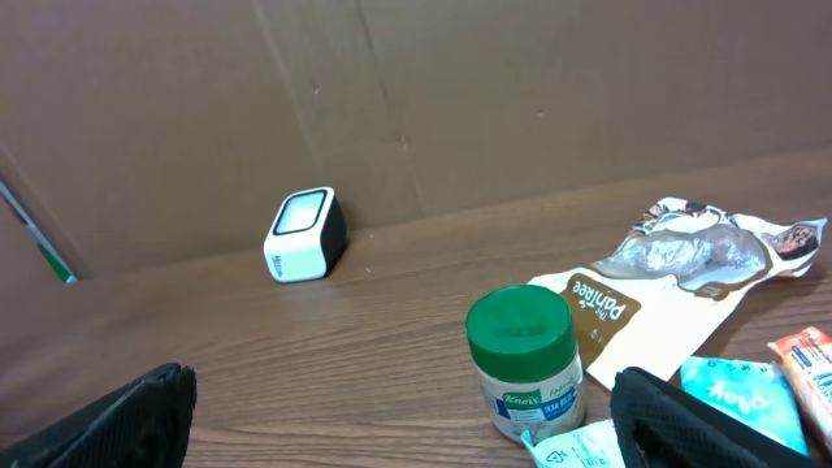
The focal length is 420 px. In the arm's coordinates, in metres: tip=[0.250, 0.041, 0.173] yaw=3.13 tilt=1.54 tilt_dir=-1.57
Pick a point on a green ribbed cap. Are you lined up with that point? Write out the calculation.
Green ribbed cap: pixel (518, 323)
Spot straight below the gripper: below the picture
Gap right in the picture ~ 0.036 m
Gap up in the picture ~ 0.135 m
Picture right, in the arm's axes = (cos(yaw), sin(yaw)) = (cos(3.13), sin(3.13)) = (-1.000, 0.012)
Picture up, in the arm's axes = (-sin(yaw), cos(yaw)) = (-0.012, -1.000)
Move = gap right * picture right + gap up * picture up = 0.036 * (-1.000, 0.012) + 0.135 * (-0.012, -1.000) = (-0.038, -0.135) m
New position = tip + move = (0.250, 0.041) + (-0.038, -0.135) = (0.212, -0.094) m
Distance to move = sqrt((-0.038)**2 + (-0.135)**2) = 0.140 m
Lined up (within 0.02 m)? 0.140 >= 0.02, so no
